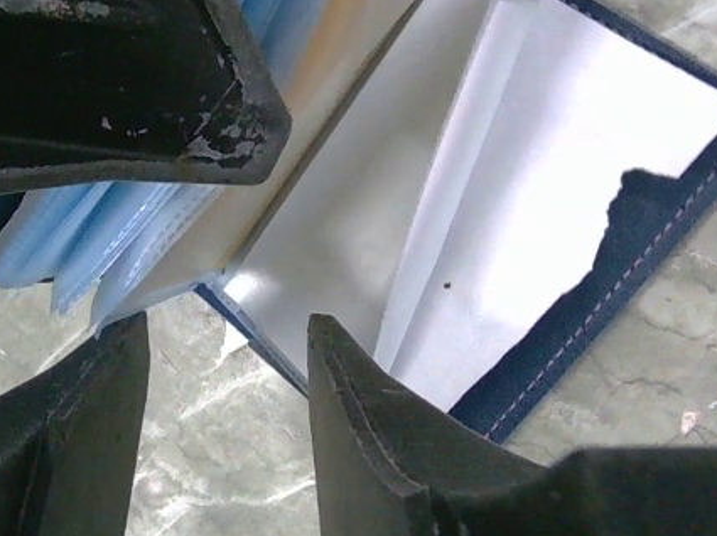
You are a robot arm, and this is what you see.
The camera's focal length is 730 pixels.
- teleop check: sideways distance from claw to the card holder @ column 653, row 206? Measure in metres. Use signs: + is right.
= 0.086
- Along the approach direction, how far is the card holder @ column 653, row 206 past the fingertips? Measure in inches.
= 0.7
